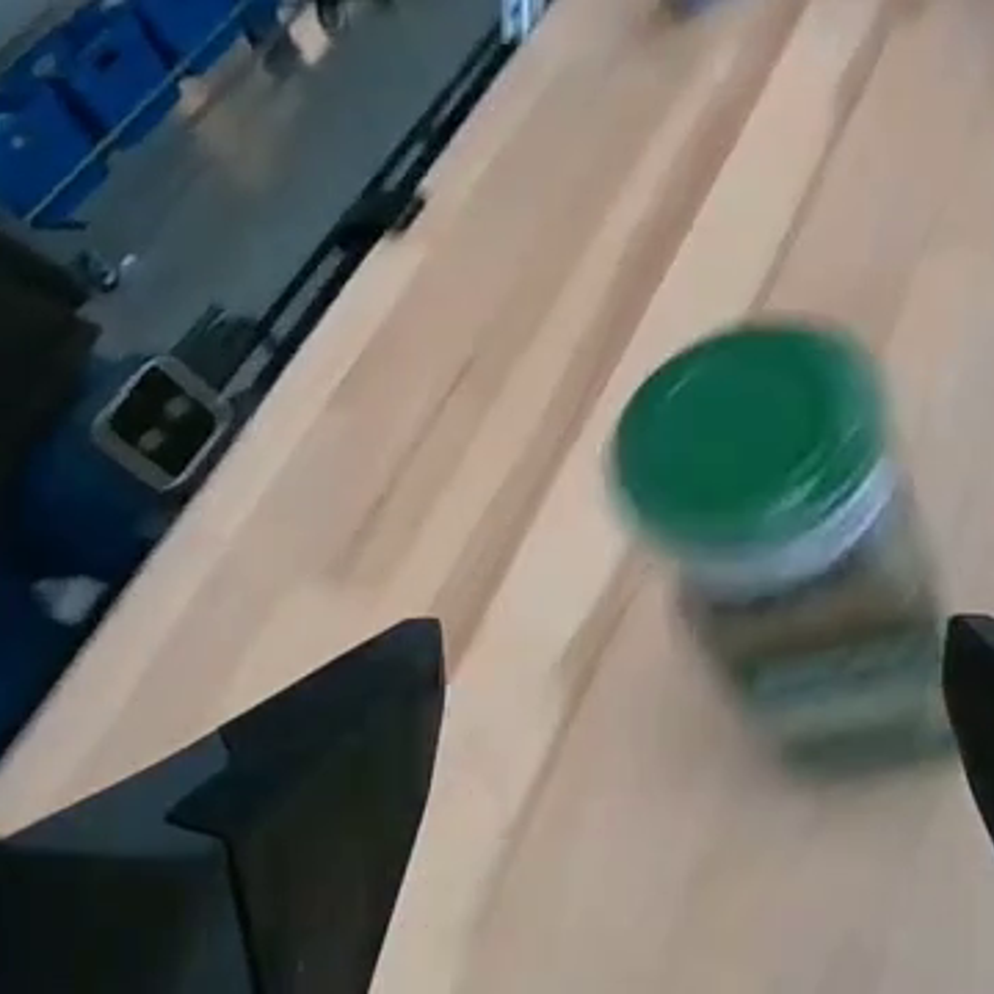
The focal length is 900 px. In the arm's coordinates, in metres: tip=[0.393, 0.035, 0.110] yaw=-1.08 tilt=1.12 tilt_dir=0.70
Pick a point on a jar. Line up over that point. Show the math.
Jar: pixel (785, 542)
Where the gripper would land: (874, 918)
Gap right in the image ≈ 0.011 m (measured in the arm's xy plane; from this camera angle, the point appears left of the landing spot)
Gap up in the image ≈ 0.023 m
Image right, in the arm's axes = (cos(yaw), sin(yaw)) = (cos(-1.08), sin(-1.08)) = (0.471, -0.882)
Image up, in the arm's axes = (-sin(yaw), cos(yaw)) = (0.882, 0.471)
Move = gap right * image right + gap up * image up = 0.011 * (0.471, -0.882) + 0.023 * (0.882, 0.471) = (0.025, 0.001) m
Target = tip + move = (0.393, 0.035) + (0.025, 0.001) = (0.418, 0.036) m
Length of the move = sqrt(0.025^2 + 0.001^2) = 0.025 m
Lined up already (within 0.02 m)? 0.025 >= 0.02, so no
